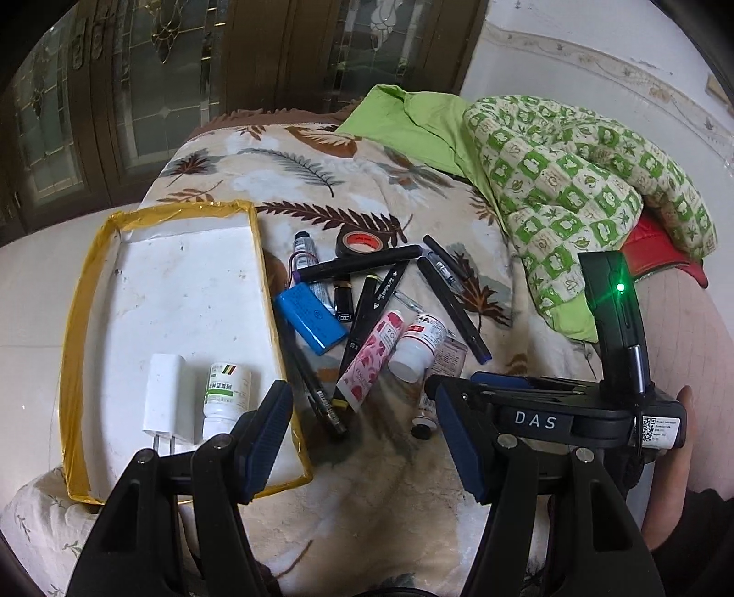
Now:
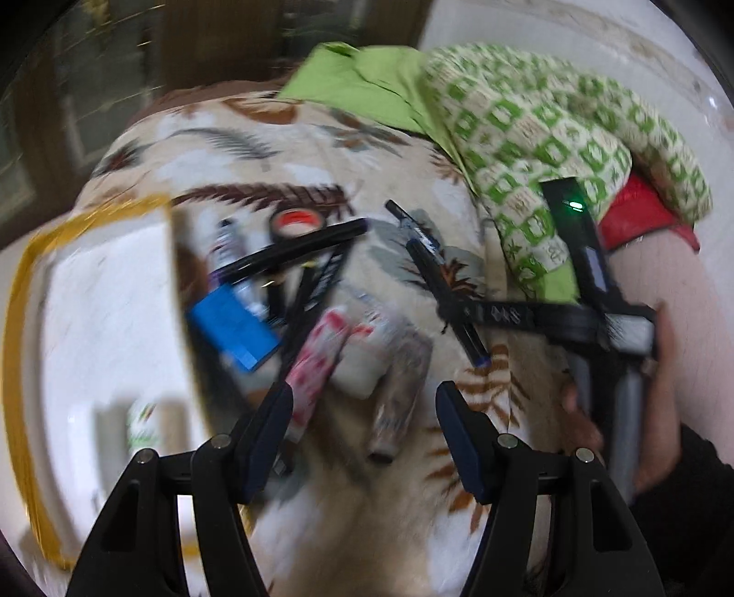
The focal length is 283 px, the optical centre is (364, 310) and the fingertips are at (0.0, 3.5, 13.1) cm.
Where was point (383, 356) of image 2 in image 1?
[429, 352]
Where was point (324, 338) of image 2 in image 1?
[384, 332]
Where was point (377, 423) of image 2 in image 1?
[421, 404]
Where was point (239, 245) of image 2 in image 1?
[313, 254]
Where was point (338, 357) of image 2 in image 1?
[394, 348]
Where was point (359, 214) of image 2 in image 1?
[411, 242]
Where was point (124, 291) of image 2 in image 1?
[204, 276]
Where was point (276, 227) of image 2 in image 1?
[345, 244]
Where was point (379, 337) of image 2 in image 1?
[427, 335]
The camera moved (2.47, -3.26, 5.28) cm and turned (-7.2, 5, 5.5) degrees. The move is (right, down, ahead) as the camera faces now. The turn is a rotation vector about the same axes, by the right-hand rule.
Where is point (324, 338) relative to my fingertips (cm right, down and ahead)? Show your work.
In image 1: (384, 332)
Lens distortion: small
Without the rotation = (384, 332) rotated by (7.2, -5, -5.5) degrees = (360, 296)
Parallax in y = 296 − 338 = -42 px
Pixels from centre = 296 − 310 = -14 px
Depth = (focal length × move down − pixels from centre × move ahead) / parallax = (283 × (-3.26) − (-14) × 5.28) / (-42) = (-922.58 − (-73.92)) / (-42) = -848.66 / (-42) = 20.2 cm
Right of the camera = (x − centre x) × depth / focal length = (324 − 364) × 20.2 / 283 = -2.9 cm
Down from the camera = (y − centre y) × depth / focal length = (338 − 310) × 20.2 / 283 = 2.0 cm
Offset = (right, down, depth) − fingertips = (-2.9, 2.0, 20.2) − (0.0, 3.5, 13.1) = (-2.9, -1.5, 7.1) cm
Between the fingers? no
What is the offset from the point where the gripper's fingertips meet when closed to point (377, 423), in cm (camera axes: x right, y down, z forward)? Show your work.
In image 1: (421, 404)
Lens distortion: small
Without the rotation = (421, 404) rotated by (7.2, -5, -5.5) degrees = (401, 360)
Parallax in y = 360 − 423 = -63 px
Pixels from centre = 360 − 310 = 50 px
Depth = (focal length × move down − pixels from centre × move ahead) / parallax = (283 × (-3.26) − 50 × 5.28) / (-63) = (-922.58 − 264) / (-63) = -1186.58 / (-63) = 18.8 cm
Right of the camera ≈ 0.9 cm
Down from the camera ≈ 8.0 cm
Offset = (right, down, depth) − fingertips = (0.9, 8.0, 18.8) − (0.0, 3.5, 13.1) = (0.9, 4.5, 5.7) cm
Between the fingers? no
